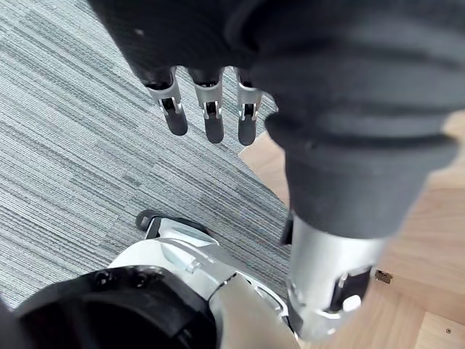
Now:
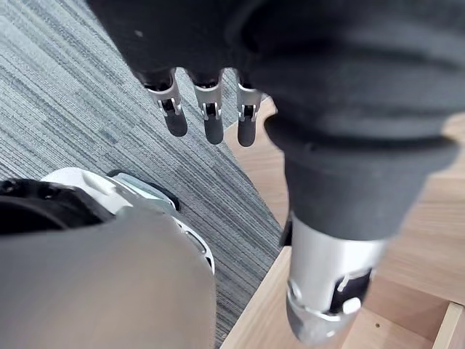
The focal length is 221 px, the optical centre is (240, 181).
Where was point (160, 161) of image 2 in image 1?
[183, 193]
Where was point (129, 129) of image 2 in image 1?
[150, 169]
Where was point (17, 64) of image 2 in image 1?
[38, 130]
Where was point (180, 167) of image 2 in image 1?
[204, 196]
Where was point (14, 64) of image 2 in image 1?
[35, 131]
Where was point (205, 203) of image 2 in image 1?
[235, 228]
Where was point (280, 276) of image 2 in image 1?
hidden
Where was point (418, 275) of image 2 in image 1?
out of view
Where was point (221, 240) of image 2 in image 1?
[258, 262]
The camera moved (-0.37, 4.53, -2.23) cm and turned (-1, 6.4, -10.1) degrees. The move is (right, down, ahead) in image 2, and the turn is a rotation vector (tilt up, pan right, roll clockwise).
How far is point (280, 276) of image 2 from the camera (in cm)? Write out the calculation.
Same point in image 1: hidden, so can't triangulate
Estimated depth ≈ 69.4 cm
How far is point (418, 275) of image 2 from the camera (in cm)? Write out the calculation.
Same point in image 1: out of view, so can't triangulate
Estimated depth ≈ 37.5 cm
